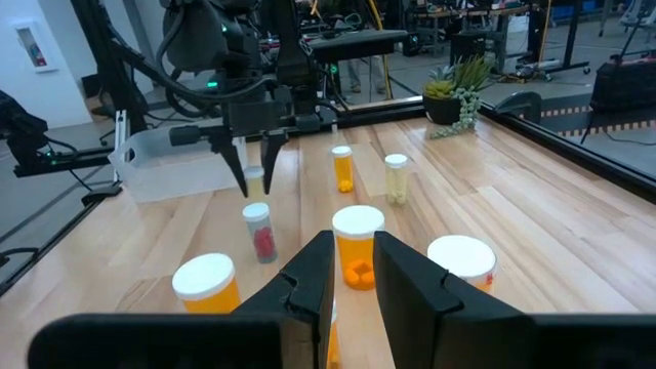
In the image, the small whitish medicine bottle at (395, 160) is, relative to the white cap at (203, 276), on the right.
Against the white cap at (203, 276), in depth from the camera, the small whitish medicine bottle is farther.
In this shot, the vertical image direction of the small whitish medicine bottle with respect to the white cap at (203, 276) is up.
